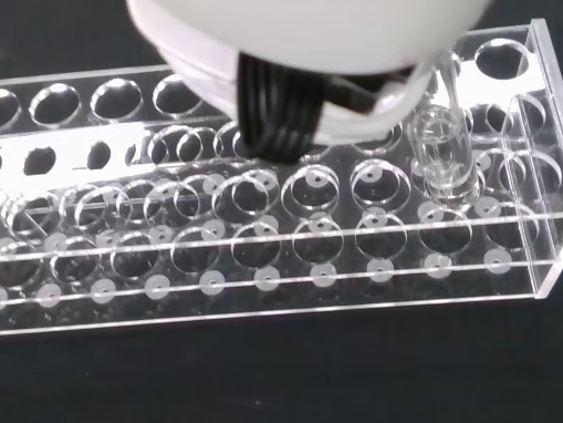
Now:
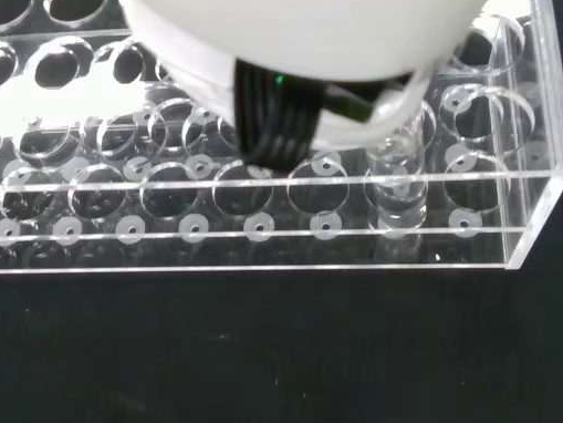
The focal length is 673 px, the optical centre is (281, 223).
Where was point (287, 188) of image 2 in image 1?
[292, 242]
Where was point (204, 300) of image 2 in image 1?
[224, 343]
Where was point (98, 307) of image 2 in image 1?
[133, 354]
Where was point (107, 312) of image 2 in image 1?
[141, 359]
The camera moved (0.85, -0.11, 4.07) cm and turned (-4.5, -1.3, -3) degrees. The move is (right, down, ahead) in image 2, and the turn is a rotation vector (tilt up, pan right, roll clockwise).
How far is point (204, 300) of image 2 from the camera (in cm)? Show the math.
Same point in image 1: (224, 343)
Lens distortion: small
Without the rotation = (224, 343) rotated by (4.5, 1.3, 3) degrees = (235, 286)
Disparity in x = 235 - 204 = 31 px
Pixels from centre = 235 - 281 = -46 px
Depth = (focal length · move right - pixels from centre · move ahead) / disparity = (673 · 0.85 - (-46) · 4.07) / 31 = (572.05 - (-187.22)) / 31 = 759.27 / 31 = 24.5 cm
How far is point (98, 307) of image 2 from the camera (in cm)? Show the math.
Same point in image 1: (133, 354)
Lens distortion: small
Without the rotation = (133, 354) rotated by (4.5, 1.3, 3) degrees = (145, 292)
Disparity in x = 145 - 98 = 47 px
Pixels from centre = 145 - 281 = -136 px
Depth = (focal length · move right - pixels from centre · move ahead) / disparity = (673 · 0.85 - (-136) · 4.07) / 47 = (572.05 - (-553.52)) / 47 = 1125.57 / 47 = 23.9 cm
